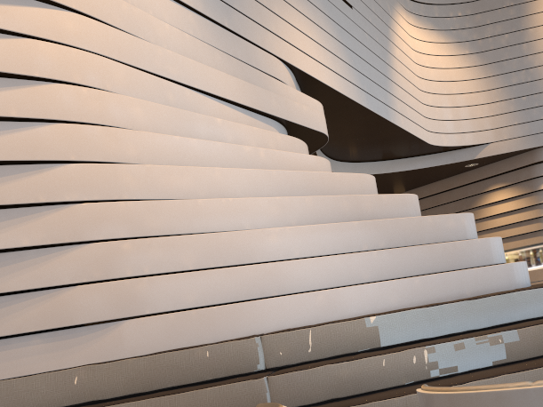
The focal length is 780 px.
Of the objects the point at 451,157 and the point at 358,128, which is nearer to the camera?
the point at 358,128

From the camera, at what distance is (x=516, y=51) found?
10786 millimetres

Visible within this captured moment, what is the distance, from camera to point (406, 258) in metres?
4.41

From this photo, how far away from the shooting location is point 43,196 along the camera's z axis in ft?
11.2

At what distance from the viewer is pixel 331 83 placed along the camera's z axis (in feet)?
22.8

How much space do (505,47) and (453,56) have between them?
713 millimetres

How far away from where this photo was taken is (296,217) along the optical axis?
4274 millimetres

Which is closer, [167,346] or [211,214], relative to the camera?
[167,346]

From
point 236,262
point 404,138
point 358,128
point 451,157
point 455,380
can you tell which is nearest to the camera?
point 455,380

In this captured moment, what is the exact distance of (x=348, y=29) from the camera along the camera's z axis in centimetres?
776

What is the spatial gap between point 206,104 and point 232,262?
1.19m

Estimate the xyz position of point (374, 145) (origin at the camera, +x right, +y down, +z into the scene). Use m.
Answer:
(1.27, -0.71, 9.66)

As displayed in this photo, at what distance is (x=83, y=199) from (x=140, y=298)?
507 mm

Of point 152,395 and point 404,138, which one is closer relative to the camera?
point 152,395

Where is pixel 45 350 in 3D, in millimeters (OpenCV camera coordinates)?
(-973, 635, 3367)

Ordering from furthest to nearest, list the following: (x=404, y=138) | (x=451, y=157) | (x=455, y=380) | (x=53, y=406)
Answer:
(x=451, y=157), (x=404, y=138), (x=455, y=380), (x=53, y=406)

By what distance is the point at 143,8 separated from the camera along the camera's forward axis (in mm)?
4317

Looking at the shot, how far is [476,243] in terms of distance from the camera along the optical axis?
4.73 m

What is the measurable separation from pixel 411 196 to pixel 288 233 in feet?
3.92

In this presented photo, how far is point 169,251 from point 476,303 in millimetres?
1628

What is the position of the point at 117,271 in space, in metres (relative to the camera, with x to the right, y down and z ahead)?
(-0.69, 0.31, 3.53)

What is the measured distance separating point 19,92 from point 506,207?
9243 mm

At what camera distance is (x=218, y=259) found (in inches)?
150
